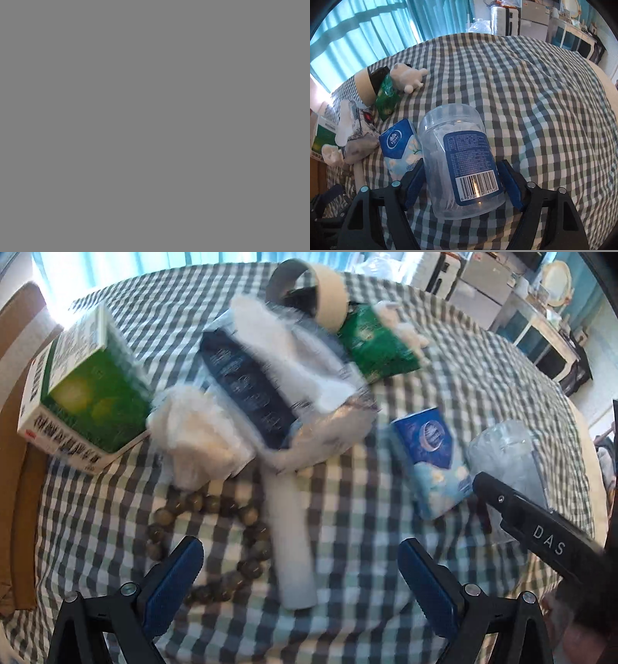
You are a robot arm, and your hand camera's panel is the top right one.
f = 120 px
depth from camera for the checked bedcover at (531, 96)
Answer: 14.7 cm
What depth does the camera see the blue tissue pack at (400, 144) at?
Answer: 11.6 cm
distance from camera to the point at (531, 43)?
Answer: 19.7 cm
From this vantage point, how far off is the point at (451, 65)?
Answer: 19.7 cm
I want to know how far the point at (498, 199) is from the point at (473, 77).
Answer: 16.1 cm
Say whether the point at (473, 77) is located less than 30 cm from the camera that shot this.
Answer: yes
